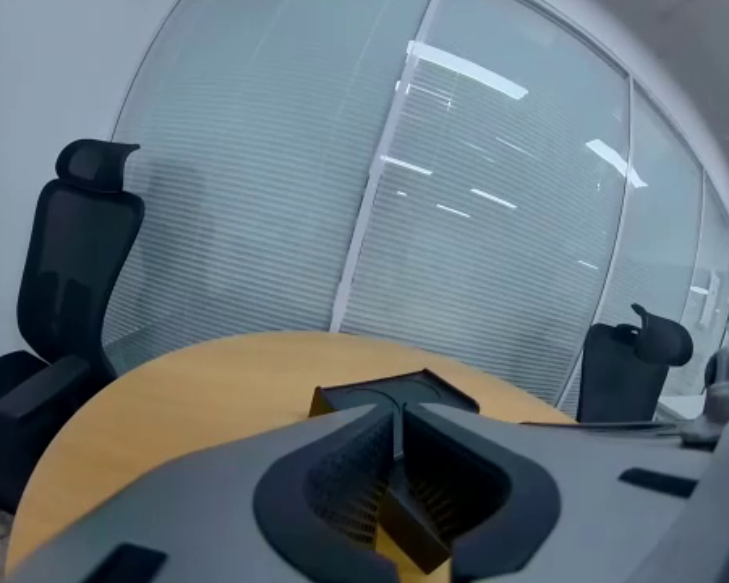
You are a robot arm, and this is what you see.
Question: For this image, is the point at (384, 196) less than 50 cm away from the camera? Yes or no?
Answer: no

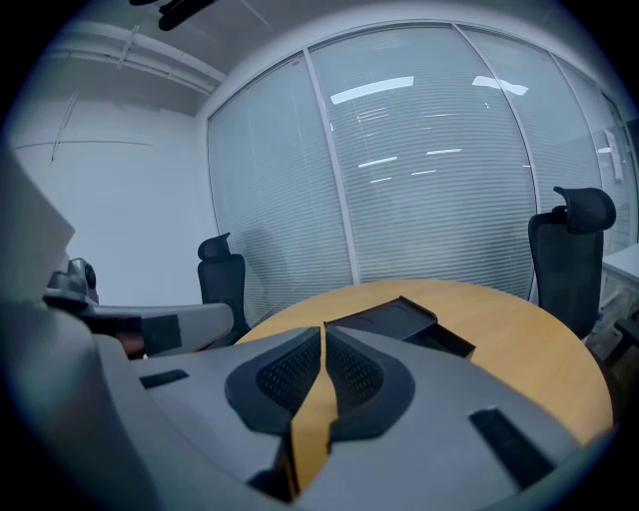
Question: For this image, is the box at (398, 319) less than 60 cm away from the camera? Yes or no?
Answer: yes

